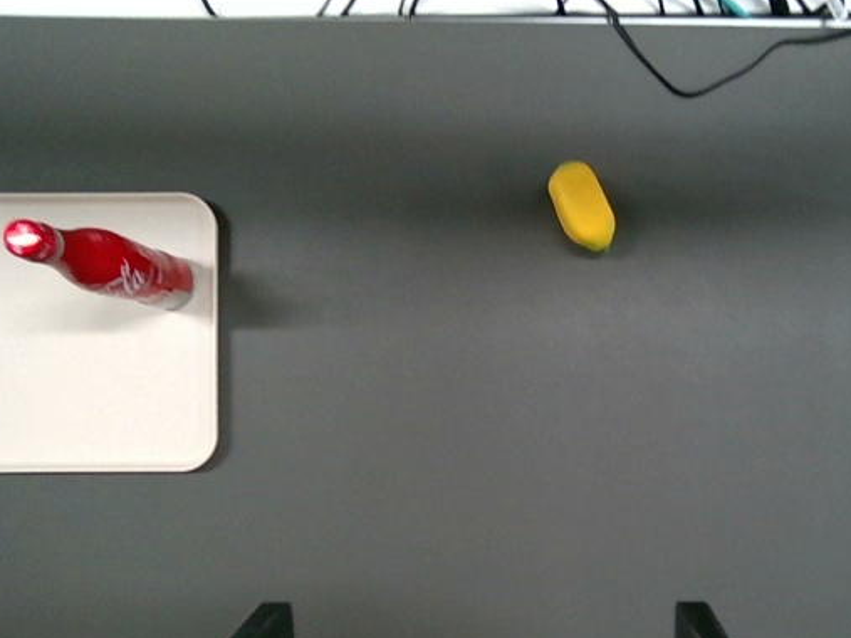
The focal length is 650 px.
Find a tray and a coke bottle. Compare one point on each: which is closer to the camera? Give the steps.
Tray: at (74, 392), depth ≈ 62.1 cm
Coke bottle: at (101, 262), depth ≈ 49.8 cm
Depths: 49.8 < 62.1
Answer: coke bottle
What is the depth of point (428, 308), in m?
0.63
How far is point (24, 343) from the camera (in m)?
0.62
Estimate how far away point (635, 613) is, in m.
0.63
